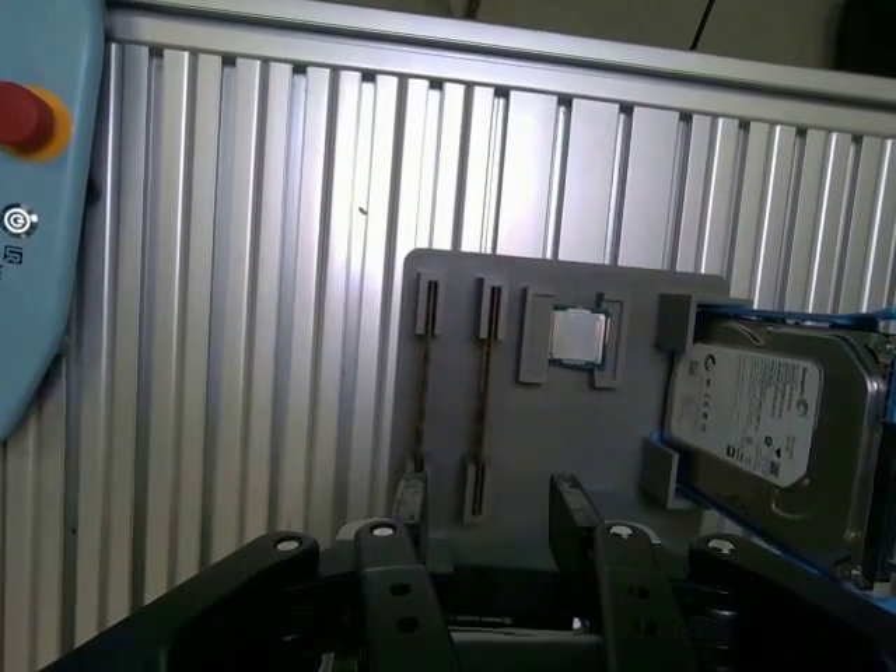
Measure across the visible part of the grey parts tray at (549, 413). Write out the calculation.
Physical span ≈ 17.1 cm
Opposite edges: (395, 403), (661, 424)
Span in pixels = sqrt((661 - 395)^2 + (424 - 403)^2) = 267 px
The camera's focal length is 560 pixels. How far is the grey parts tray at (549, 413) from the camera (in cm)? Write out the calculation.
Distance from the camera = focal length * physical span / span in pixels = 560 * 17.1 / 267 = 35.9 cm
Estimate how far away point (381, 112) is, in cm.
32.6
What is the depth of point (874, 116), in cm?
35.7
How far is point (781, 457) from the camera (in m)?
0.25
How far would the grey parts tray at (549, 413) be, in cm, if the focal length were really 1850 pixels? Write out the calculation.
Distance from the camera = focal length * physical span / span in pixels = 1850 * 17.1 / 267 = 118.5 cm
